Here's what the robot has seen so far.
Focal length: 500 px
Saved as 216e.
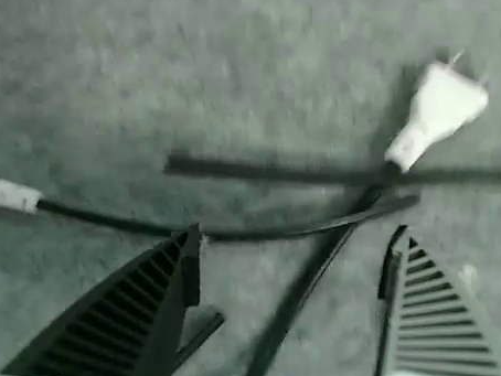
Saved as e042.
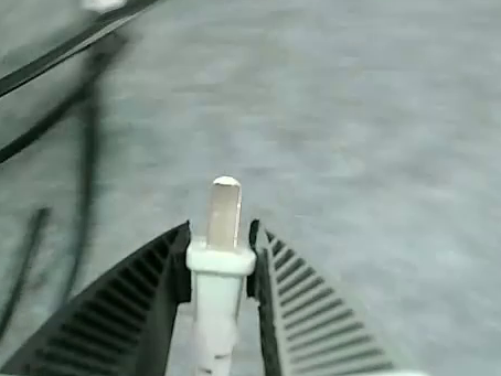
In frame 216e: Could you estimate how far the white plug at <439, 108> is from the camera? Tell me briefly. 17.2 cm from the camera.
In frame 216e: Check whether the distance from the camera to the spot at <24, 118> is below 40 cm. Yes
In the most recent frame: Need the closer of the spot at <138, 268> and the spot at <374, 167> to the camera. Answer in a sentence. It's the spot at <138, 268>.
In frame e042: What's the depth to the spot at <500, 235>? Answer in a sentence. The depth is 18.1 cm.
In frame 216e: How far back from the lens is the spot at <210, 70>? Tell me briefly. 18.7 cm or so.
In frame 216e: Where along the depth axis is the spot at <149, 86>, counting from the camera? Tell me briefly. Somewhere near 18.5 cm.
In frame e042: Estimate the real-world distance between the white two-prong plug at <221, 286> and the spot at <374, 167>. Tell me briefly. 8.4 cm
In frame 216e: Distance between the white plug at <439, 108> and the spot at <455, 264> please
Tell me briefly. Roughly 5.2 cm in a straight line.
